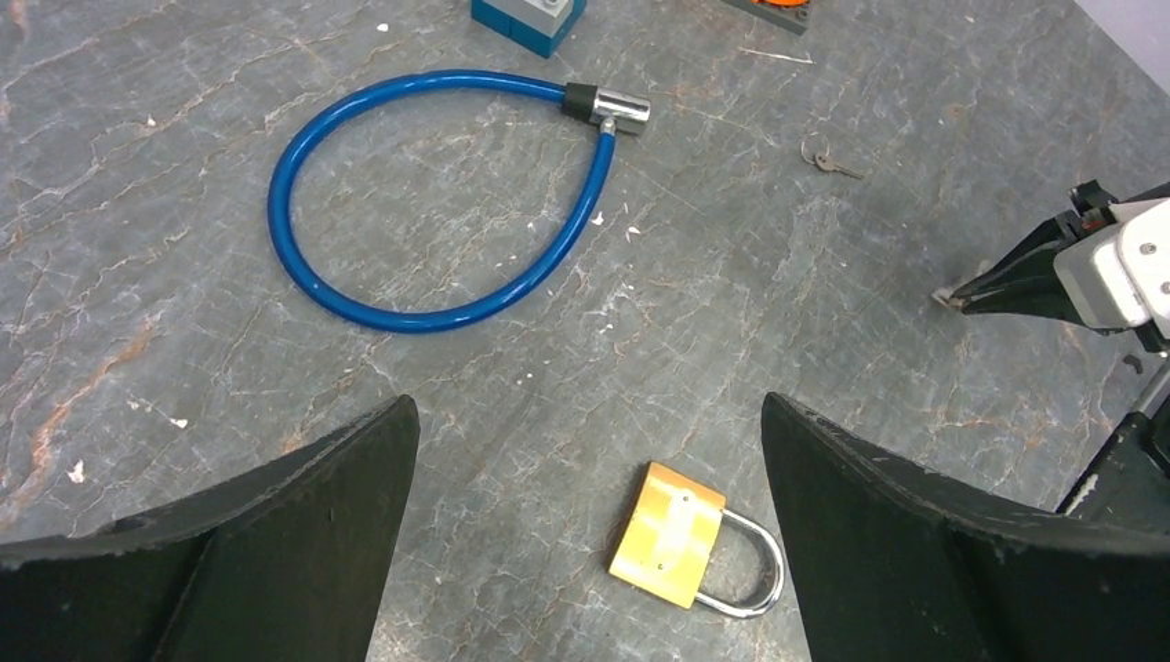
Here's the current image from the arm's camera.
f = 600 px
Query: For reaching the small key at (823,159), does the padlock at (680,509) go up or down in the picture? Answer in JSON.
Result: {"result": "up"}
Query: Is the padlock at (680,509) too wide for the jaws at an opening of 5 inches? Answer in JSON.
Result: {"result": false}
Query: Which horizontal direction must the small key at (823,159) itself travel to be centred in the picture? Answer in JSON.
Result: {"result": "left"}
